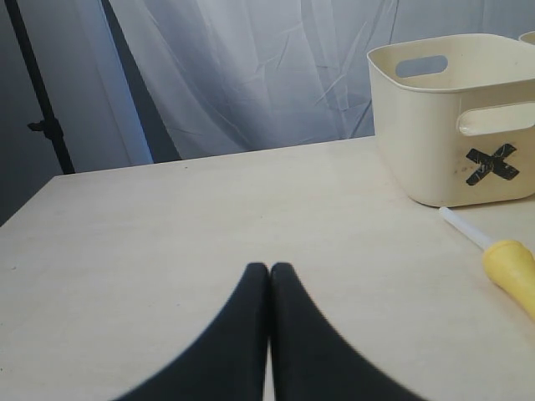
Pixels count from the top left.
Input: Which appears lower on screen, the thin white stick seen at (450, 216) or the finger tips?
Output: the finger tips
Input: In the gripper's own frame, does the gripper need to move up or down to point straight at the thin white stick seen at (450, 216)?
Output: down
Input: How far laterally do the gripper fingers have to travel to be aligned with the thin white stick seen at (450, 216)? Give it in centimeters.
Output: 20 right
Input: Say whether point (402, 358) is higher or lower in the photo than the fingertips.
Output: lower
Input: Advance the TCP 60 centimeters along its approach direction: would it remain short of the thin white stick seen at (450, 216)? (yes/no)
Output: no
